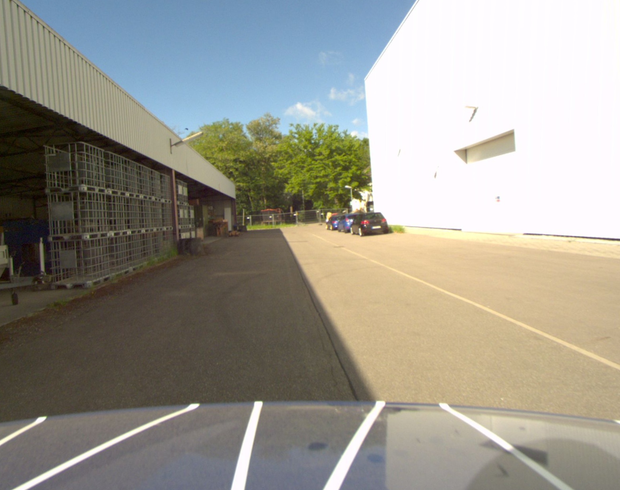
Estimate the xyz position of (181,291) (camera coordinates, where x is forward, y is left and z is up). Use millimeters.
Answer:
(8402, 3123, -1116)

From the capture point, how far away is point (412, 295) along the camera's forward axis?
25.4 feet

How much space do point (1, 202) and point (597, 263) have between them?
3069 centimetres

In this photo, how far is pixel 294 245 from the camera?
19.8m

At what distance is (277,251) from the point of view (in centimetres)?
1723

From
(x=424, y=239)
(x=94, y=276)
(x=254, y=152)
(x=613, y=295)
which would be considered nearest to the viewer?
(x=613, y=295)

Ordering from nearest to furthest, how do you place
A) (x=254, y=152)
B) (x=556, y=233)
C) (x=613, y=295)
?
(x=613, y=295), (x=556, y=233), (x=254, y=152)

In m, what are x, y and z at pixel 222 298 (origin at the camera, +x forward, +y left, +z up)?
(7.59, 1.91, -1.13)

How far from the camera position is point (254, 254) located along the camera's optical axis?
1608cm

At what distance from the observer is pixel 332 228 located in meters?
33.6

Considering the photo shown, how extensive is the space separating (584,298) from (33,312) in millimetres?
9908

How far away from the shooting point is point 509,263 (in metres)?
10.7

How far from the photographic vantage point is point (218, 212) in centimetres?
4158

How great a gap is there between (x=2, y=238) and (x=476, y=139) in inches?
774

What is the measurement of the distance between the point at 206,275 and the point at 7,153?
36.7 ft

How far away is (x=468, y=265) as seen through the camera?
10719mm

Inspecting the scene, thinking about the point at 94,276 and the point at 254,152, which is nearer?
the point at 94,276

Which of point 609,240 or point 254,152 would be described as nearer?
point 609,240

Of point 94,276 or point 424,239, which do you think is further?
point 424,239

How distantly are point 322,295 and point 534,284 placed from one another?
4.24 m

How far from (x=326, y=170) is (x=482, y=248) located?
39.2 metres

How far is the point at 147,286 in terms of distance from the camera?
29.8ft

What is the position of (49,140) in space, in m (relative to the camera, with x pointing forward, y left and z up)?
(11.22, 9.14, 3.61)
